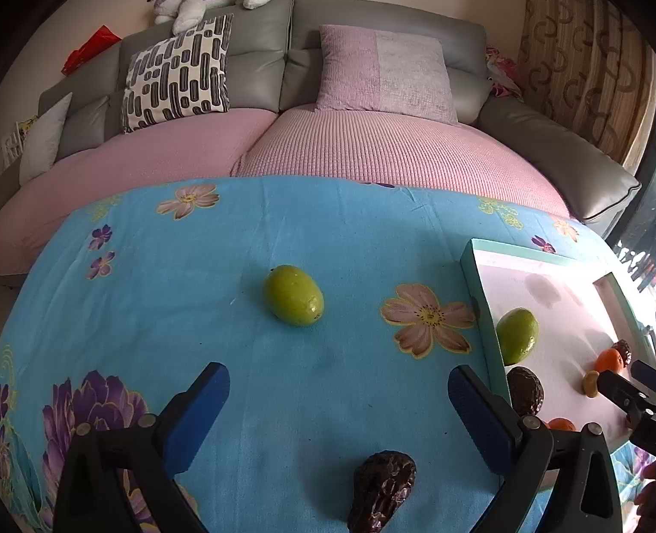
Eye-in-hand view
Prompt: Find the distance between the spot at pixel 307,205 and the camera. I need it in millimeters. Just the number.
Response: 299

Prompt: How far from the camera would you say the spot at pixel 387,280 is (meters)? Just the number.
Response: 0.232

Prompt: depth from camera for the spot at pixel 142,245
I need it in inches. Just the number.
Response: 9.7

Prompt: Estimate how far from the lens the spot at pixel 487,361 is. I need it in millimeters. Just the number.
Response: 172

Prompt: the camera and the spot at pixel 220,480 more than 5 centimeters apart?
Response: yep

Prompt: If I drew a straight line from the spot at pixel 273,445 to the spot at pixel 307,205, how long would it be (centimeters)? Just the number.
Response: 24.6

